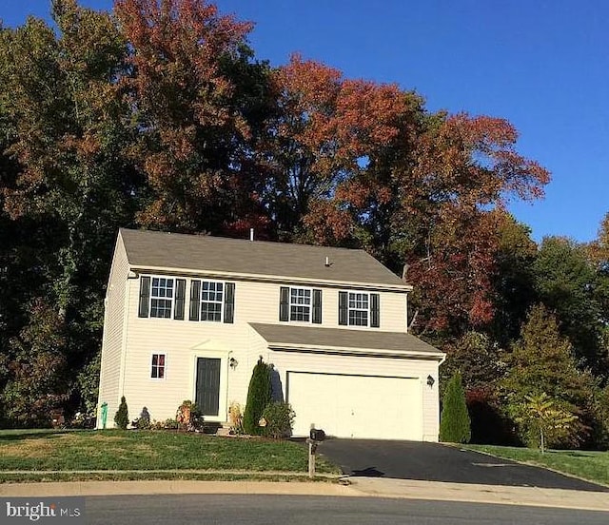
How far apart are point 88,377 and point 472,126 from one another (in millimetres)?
22110

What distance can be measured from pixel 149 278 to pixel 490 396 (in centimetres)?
1532

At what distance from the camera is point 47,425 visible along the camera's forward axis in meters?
30.5

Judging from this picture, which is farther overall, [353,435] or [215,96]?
[215,96]

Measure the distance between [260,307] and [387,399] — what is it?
18.7 feet

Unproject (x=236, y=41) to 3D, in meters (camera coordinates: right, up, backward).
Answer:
(-3.55, 11.55, -39.41)

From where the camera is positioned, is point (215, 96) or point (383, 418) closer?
point (383, 418)

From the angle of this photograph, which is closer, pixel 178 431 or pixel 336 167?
pixel 178 431

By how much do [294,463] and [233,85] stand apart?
87.4 feet

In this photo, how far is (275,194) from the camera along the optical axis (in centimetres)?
4119

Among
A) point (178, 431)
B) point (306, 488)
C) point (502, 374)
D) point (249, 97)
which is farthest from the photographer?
point (249, 97)

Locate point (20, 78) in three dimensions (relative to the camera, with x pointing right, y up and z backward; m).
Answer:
(-12.90, 8.36, -34.28)

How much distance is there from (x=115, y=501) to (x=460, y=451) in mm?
12012

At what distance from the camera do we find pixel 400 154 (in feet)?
131

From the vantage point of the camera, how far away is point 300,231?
130 ft

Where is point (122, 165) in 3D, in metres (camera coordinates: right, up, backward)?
(-8.98, 4.81, -37.19)

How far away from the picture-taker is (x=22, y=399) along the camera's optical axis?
3089cm

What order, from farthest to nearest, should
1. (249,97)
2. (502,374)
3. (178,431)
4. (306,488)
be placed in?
(249,97), (502,374), (178,431), (306,488)

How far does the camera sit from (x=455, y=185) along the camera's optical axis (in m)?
38.4

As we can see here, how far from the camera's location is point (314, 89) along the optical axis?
39.7m

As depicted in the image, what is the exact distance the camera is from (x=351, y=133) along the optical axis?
38156 mm

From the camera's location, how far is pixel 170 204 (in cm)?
3588

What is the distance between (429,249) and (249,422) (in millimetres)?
18439
